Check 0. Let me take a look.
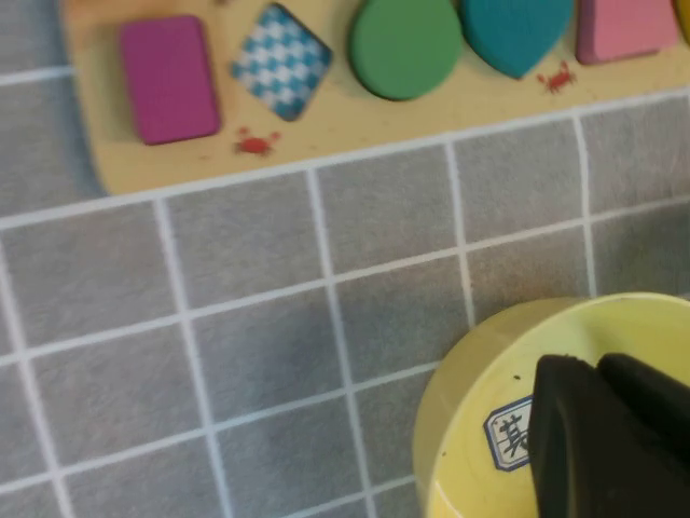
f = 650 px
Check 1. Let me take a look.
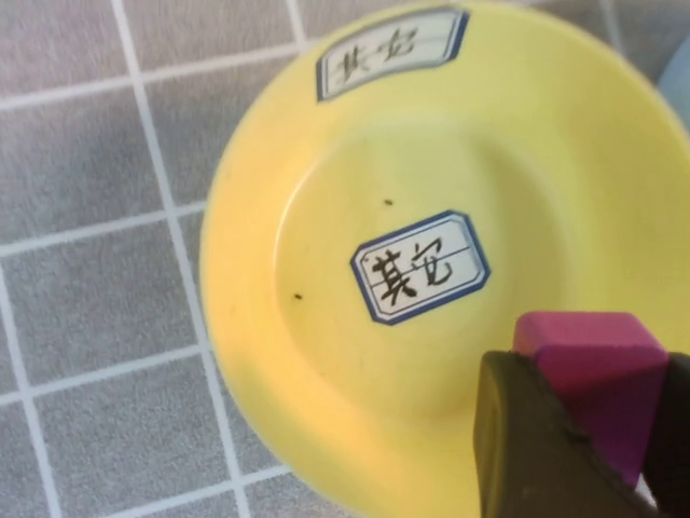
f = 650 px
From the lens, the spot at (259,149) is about 14.9 cm away.
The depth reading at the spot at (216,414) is 17.9 cm.
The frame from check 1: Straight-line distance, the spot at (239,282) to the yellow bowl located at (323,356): 3.9 cm.
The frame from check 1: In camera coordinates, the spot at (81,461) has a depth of 17.4 cm.
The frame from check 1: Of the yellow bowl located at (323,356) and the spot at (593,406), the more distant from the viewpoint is the yellow bowl located at (323,356).
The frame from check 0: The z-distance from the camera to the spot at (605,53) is 21.1 cm.
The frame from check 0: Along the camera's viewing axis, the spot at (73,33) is 18.3 cm out.
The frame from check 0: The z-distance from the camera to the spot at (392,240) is 21.6 cm.
